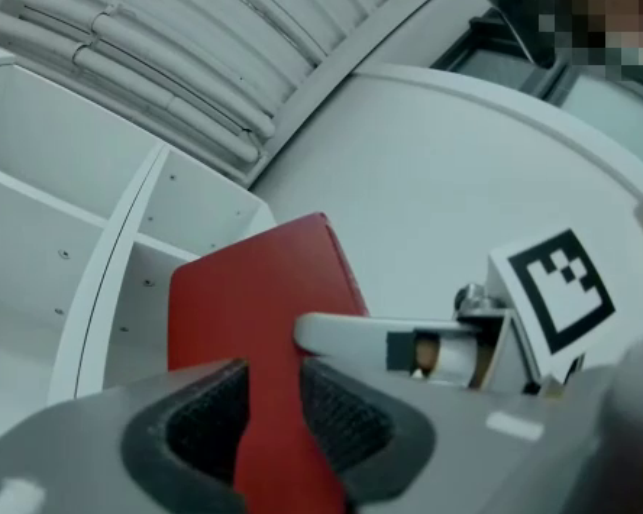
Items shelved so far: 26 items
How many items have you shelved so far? 26 items
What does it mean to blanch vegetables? Boil briefly, then chill in ice water
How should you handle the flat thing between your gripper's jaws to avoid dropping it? Keep a firm, steady grip
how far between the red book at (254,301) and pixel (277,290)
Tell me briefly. Approximately 2.1 centimetres.
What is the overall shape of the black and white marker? Square
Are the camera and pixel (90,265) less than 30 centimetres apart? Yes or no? yes
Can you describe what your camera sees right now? A gripper with dark padded jaws is at a flat red object, with white shelving on the left, a black and white square marker on the right and pipes along the ceiling above.
